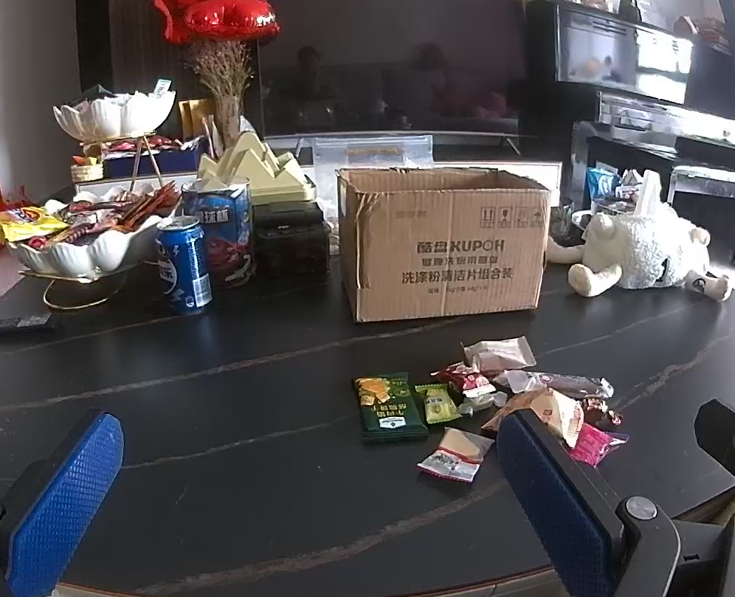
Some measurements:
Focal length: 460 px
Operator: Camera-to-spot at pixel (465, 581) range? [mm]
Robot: 240 millimetres
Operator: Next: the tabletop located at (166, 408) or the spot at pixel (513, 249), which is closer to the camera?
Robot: the tabletop located at (166, 408)
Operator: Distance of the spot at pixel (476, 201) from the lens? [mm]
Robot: 469 millimetres
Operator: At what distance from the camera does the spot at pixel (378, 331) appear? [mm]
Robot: 510 millimetres
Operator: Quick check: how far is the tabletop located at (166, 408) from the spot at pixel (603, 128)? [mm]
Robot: 1840 millimetres
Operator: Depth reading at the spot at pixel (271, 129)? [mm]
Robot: 1755 millimetres
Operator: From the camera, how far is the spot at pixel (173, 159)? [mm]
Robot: 1486 millimetres
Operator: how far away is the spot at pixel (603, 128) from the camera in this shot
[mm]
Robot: 1578 millimetres
